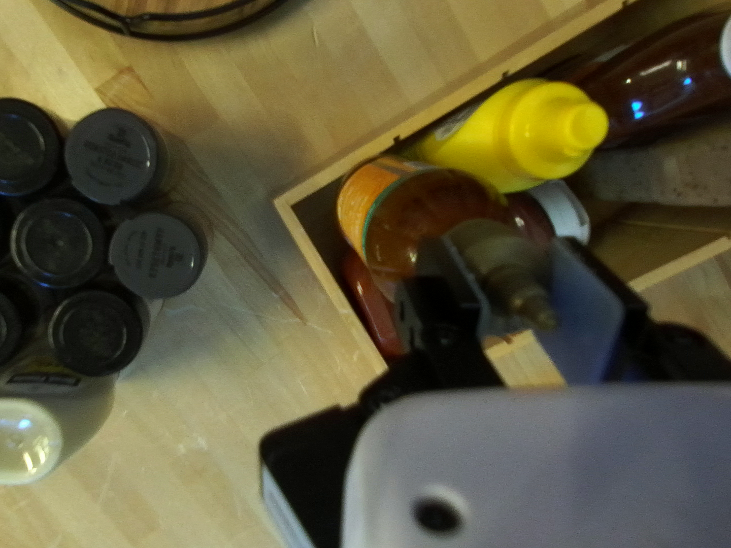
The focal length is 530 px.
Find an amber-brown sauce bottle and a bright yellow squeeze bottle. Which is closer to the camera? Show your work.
Amber-brown sauce bottle: pixel (432, 209), depth ≈ 18.5 cm
Bright yellow squeeze bottle: pixel (512, 133), depth ≈ 22.8 cm
Depths: 18.5 < 22.8
Closer to the camera: amber-brown sauce bottle
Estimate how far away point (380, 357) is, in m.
0.32
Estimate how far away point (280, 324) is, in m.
0.37
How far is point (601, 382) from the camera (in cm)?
13.0
